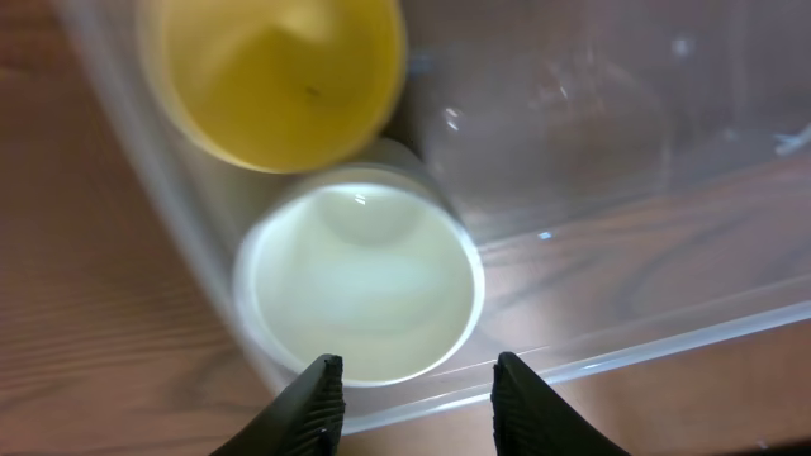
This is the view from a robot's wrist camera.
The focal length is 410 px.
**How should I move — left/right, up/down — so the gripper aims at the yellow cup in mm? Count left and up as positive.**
[+63, +53]

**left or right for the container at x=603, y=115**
right

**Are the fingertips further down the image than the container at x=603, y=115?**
yes

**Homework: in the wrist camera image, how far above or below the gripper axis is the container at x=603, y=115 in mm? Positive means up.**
+30

